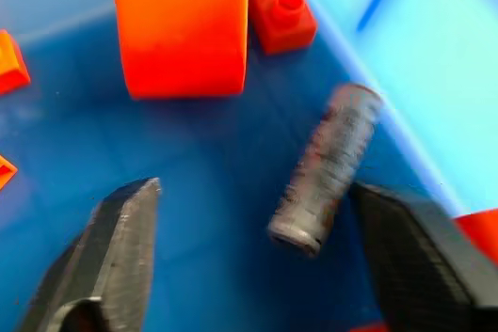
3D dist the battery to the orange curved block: 0.054 m.
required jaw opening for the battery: 0.014 m.
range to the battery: 0.094 m.
